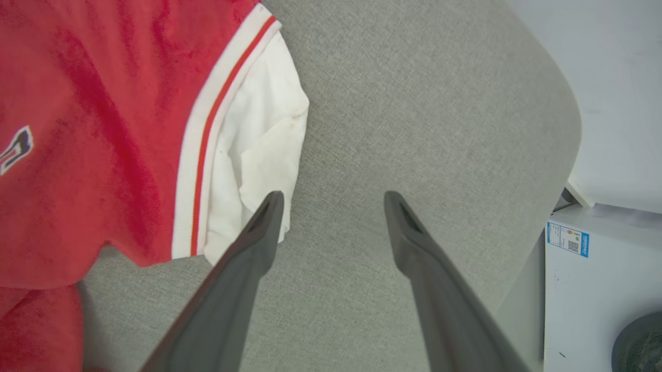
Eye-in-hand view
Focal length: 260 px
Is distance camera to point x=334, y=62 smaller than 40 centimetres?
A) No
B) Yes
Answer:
B)
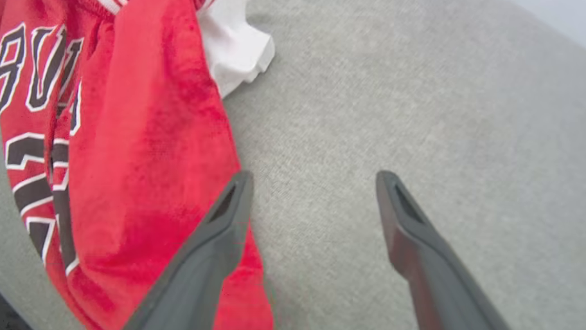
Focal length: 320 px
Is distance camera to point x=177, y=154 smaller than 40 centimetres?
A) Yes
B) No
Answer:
A)
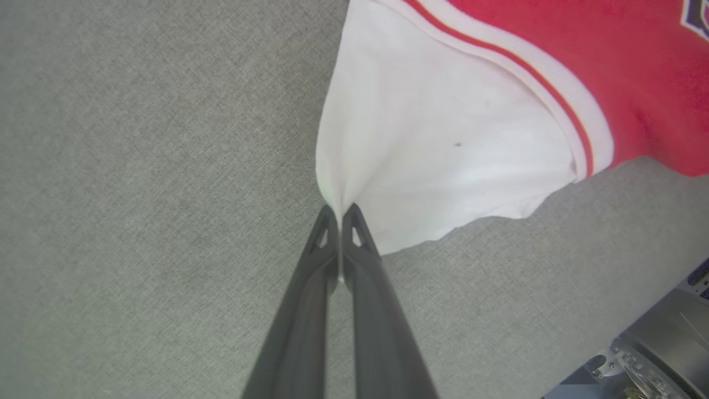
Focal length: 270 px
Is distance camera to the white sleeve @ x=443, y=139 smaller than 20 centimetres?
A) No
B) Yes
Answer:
B)
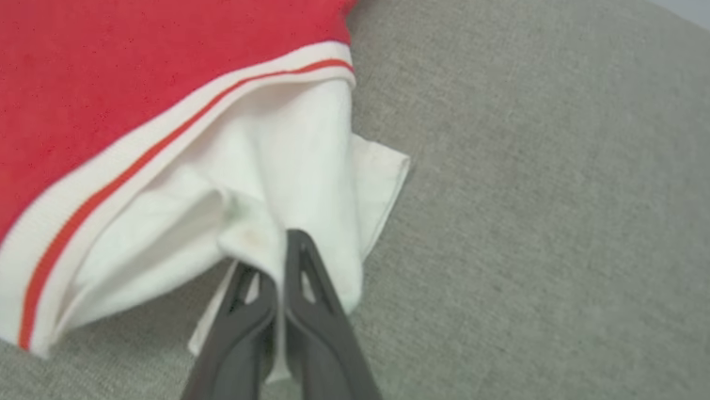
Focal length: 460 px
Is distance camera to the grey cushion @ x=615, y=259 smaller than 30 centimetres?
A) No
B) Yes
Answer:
B)
